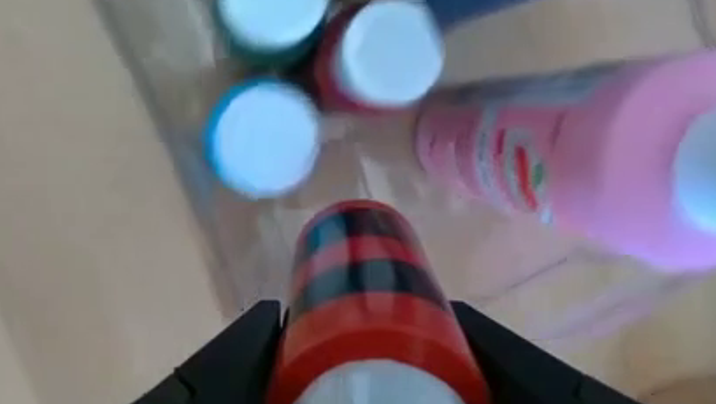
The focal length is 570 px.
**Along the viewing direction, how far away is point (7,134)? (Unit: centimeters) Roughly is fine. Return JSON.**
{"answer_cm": 23}

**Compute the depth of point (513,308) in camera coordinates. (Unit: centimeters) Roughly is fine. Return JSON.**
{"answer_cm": 29}

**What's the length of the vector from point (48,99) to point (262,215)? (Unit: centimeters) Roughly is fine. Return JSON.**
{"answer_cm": 10}

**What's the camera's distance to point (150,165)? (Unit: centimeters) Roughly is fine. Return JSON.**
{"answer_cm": 24}

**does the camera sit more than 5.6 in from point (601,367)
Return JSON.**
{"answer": true}

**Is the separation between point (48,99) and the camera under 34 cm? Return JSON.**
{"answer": true}

